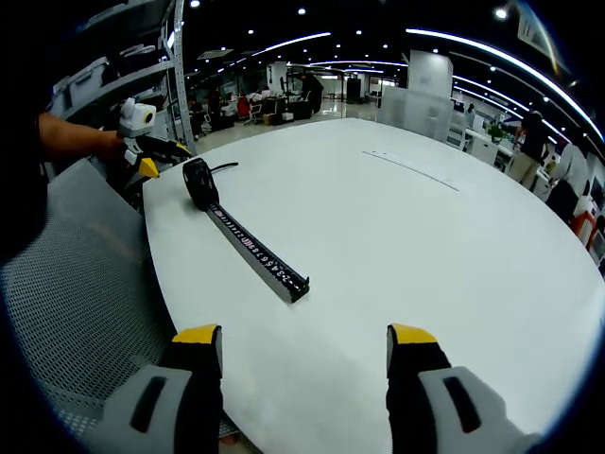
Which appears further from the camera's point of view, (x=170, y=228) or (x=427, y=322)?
(x=170, y=228)

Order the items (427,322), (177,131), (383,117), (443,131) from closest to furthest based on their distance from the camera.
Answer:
(427,322) < (443,131) < (383,117) < (177,131)

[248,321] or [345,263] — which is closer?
[248,321]

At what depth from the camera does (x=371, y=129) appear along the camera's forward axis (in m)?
0.839

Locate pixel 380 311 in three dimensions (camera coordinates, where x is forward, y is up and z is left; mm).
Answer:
(185, -80, -77)

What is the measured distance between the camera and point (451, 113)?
0.687m

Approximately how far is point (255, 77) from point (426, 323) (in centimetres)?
685.5

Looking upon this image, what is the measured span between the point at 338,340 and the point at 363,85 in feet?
22.408

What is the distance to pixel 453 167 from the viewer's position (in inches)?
20.11

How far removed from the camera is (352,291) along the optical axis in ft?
0.673

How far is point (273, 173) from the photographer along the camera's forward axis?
0.432 meters

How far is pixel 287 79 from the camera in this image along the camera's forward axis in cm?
453.2

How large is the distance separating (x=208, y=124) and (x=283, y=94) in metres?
2.121

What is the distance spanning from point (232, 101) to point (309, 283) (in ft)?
18.503

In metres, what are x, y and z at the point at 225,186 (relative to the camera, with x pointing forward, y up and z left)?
(0.397, 0.101, 0.173)

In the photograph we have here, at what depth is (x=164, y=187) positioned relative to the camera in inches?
16.98

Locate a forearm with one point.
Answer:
(77, 137)

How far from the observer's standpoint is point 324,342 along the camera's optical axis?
0.164 m
